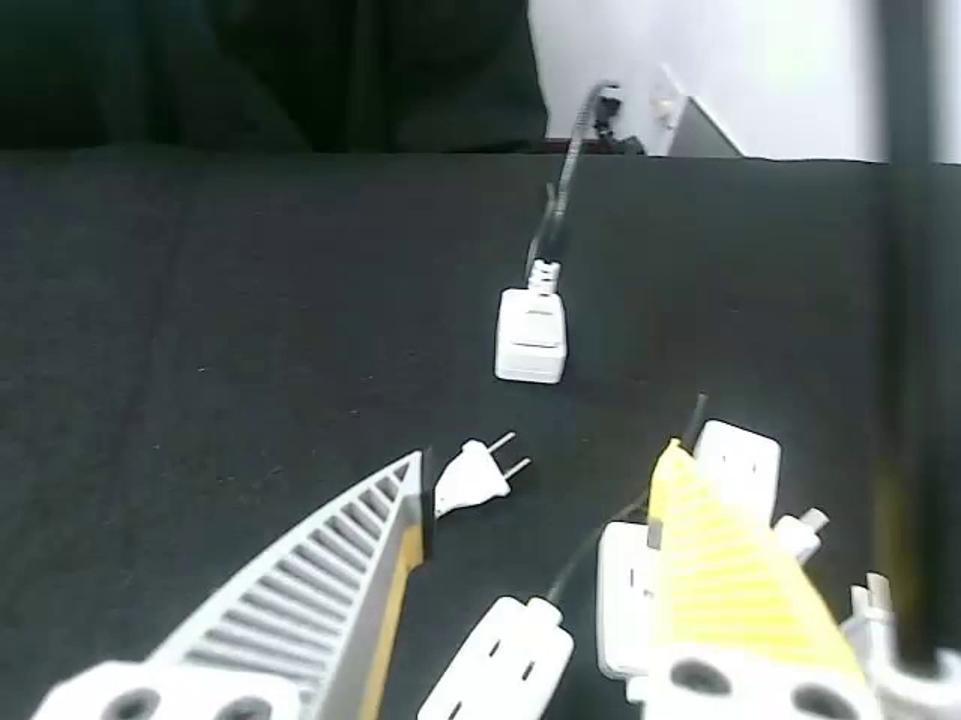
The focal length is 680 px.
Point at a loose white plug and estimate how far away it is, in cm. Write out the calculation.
Position in the image: (472, 474)
Edge pixels: (467, 442), (487, 502)
Span in the image = √((487 − 467)² + (502 − 442)²) = 63 px
Physical span ≈ 2.4 cm
Distance from the camera = focal length × physical span ÷ span in the image = 680 × 2.4 ÷ 63 = 25.9 cm
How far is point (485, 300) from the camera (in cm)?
35.3
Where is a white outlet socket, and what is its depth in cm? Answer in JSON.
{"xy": [503, 677], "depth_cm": 20.6}
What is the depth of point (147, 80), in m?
0.432
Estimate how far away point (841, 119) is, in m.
1.000
